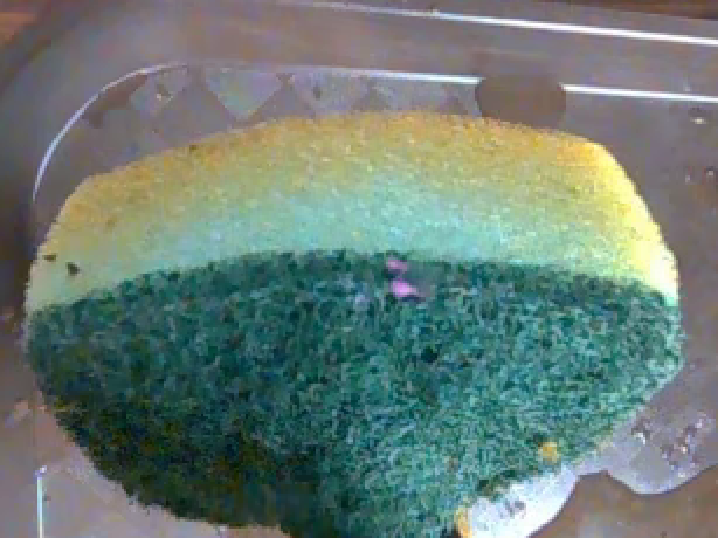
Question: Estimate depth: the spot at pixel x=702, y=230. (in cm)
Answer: Approximately 18.4 centimetres

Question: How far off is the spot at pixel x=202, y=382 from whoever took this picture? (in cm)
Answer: Approximately 7.3 centimetres

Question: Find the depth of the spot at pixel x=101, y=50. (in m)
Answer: Approximately 0.142 metres

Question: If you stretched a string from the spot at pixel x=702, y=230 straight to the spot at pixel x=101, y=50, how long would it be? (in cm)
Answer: Approximately 14.2 centimetres

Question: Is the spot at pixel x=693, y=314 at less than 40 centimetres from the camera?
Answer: Yes

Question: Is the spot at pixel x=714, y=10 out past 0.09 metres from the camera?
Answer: Yes

